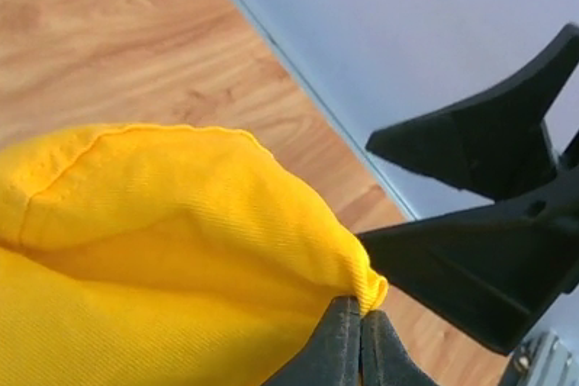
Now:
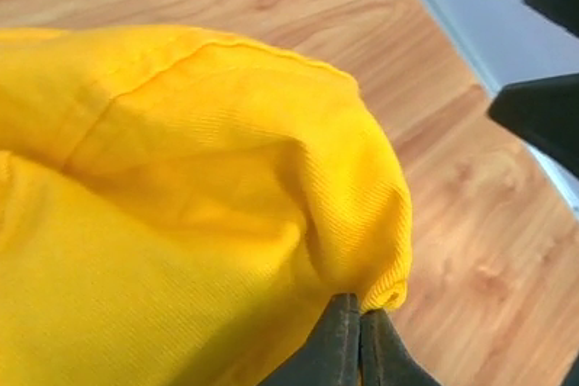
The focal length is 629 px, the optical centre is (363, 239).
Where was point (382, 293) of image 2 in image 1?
moved
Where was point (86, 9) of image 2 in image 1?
[28, 130]
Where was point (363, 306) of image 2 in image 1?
on the gripper
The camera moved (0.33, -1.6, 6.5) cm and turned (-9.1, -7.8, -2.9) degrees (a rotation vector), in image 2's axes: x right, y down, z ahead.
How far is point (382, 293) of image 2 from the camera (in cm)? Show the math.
Same point in image 1: it moved, so can't triangulate
Depth by eye ≈ 13.7 cm
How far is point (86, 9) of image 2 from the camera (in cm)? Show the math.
Same point in image 1: (28, 130)
Lens distortion: small
With the camera's turn undone = (28, 130) rotated by (9.1, 7.8, 2.9) degrees = (128, 19)
Parallax in x = 128 - 86 = 42 px
Pixels from centre = 128 - 363 = -235 px
Depth = (focal length × move right - pixels from centre × move ahead) / parallax = (629 × 0.33 - (-235) × 6.5) / 42 = (207.57 - (-1527.5)) / 42 = 1735.07 / 42 = 41.3 cm
